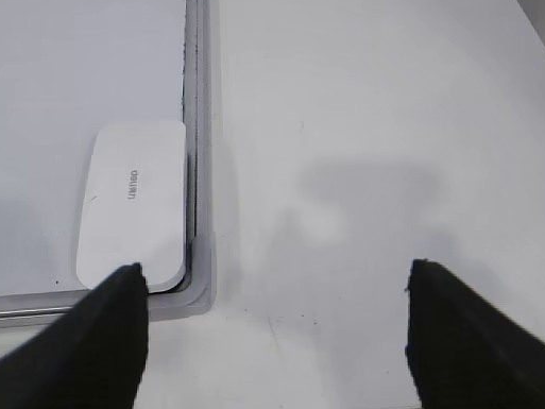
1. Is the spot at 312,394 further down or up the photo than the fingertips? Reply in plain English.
The spot at 312,394 is further down in the photo.
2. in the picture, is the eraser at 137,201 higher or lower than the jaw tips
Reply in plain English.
In the picture, the eraser at 137,201 appears higher than the jaw tips.
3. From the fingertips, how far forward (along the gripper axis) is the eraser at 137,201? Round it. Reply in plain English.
Only counting the approach direction, the eraser at 137,201 is forward of the fingertip plane by 0.19 m.
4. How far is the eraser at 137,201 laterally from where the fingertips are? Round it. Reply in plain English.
With respect to the gripper tips, the lateral displacement of the eraser at 137,201 is 0.08 m to the left.
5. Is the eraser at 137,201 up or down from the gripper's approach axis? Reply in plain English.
For pointing at the eraser at 137,201, the required vertical shift in the gripper frame is down.
